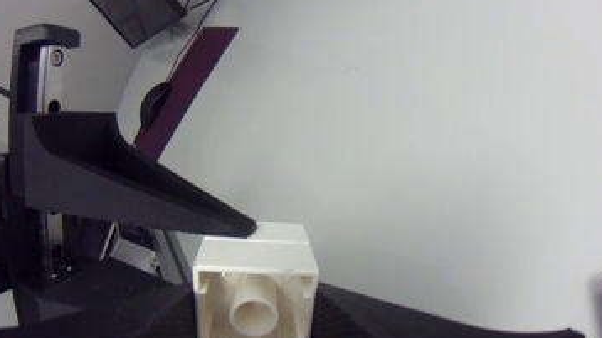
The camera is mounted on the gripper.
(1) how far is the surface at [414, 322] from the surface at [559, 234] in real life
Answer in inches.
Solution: 7.6 in
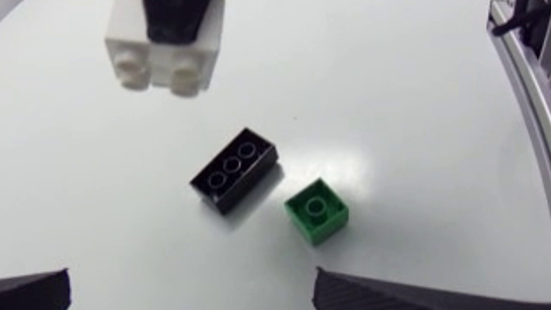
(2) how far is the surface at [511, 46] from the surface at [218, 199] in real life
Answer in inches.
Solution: 11.0 in
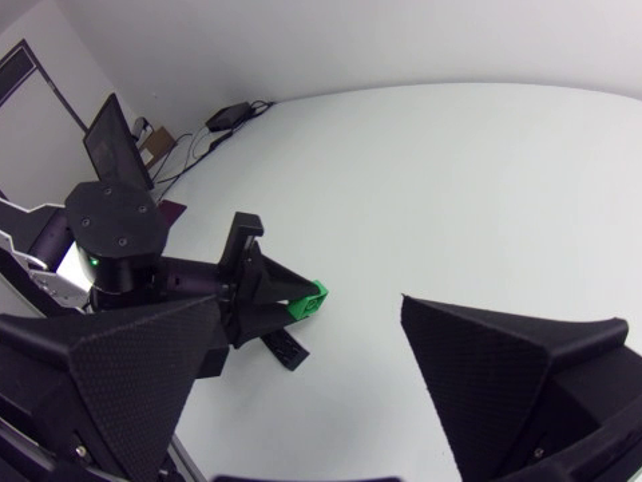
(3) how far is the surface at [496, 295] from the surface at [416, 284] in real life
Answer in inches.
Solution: 3.8 in
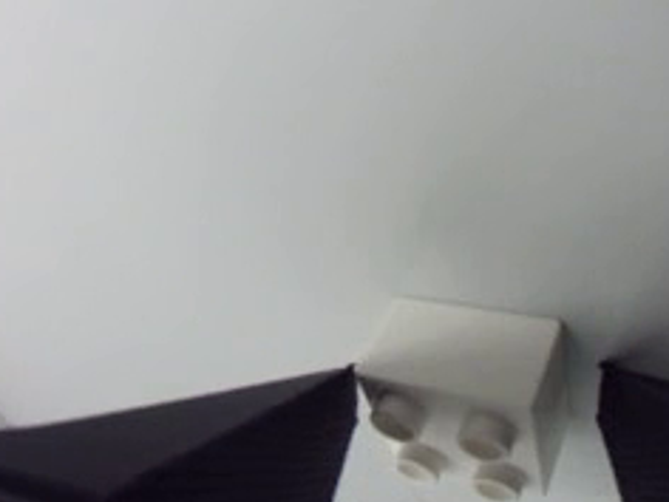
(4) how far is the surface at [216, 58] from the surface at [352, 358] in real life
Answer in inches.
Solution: 2.7 in
